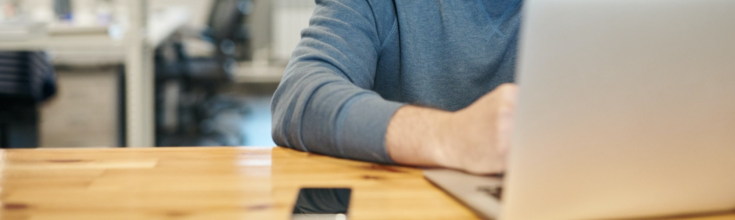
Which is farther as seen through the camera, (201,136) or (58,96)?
(201,136)

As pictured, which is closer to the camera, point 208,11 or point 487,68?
point 487,68

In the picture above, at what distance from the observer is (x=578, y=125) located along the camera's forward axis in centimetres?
41

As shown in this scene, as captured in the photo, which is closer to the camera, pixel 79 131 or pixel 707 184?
pixel 707 184

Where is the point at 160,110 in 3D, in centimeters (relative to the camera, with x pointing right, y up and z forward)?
(-136, 0, 394)

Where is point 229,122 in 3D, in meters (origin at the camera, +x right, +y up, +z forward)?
(-0.95, -0.09, 4.11)

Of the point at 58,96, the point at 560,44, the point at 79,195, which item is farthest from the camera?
the point at 58,96

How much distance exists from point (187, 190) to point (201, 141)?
3.05 meters

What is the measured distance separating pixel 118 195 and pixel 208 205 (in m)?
0.10

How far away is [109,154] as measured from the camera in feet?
2.51

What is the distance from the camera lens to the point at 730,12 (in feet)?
1.40

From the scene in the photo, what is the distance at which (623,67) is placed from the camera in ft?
1.33

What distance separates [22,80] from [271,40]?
3.18m

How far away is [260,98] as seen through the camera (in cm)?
502

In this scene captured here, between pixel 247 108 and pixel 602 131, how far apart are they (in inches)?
163

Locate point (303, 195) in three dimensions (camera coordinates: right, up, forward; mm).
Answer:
(-61, -81, 569)

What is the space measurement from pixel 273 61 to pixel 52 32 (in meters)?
3.21

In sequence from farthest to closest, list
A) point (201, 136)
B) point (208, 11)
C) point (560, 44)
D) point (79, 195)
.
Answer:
point (208, 11) → point (201, 136) → point (79, 195) → point (560, 44)

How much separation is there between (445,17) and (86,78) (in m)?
2.39

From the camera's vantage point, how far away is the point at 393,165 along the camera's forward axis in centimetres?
69

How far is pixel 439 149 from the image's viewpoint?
24.8 inches

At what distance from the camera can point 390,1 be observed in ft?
3.34

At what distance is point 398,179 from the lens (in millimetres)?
630
